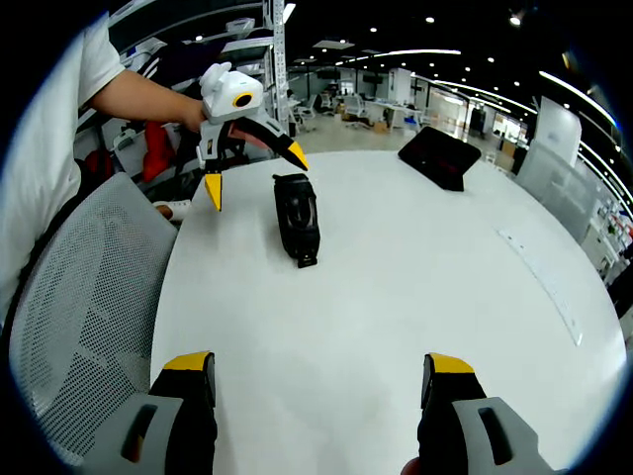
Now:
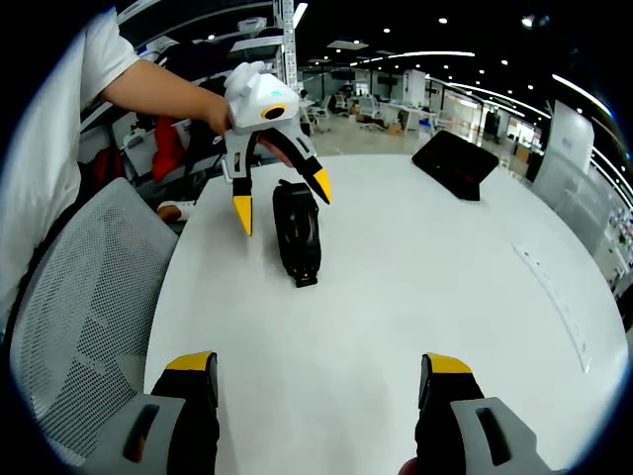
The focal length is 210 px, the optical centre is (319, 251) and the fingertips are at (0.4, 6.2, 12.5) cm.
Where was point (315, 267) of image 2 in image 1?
[315, 249]
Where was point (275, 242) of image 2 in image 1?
[274, 230]
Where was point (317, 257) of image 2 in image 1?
[317, 240]
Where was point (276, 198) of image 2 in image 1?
[278, 186]
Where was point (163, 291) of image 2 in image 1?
[165, 285]
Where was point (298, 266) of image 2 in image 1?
[298, 248]
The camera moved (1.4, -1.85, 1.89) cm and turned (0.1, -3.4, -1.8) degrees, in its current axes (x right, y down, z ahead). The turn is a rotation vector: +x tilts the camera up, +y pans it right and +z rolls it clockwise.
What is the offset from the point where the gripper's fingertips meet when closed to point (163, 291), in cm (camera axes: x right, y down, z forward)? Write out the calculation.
Same point in image 1: (165, 285)
Lens distortion: too large to triangulate
Depth by eye ≈ 22.5 cm
Right of the camera ≈ -21.2 cm
Down from the camera ≈ 5.4 cm
From the fingertips = (right, down, depth) - fingertips = (-21.2, 5.4, 22.5) - (0.4, 6.2, 12.5) = (-21.6, -0.8, 10.0) cm
Is that point where the fingertips would close? no
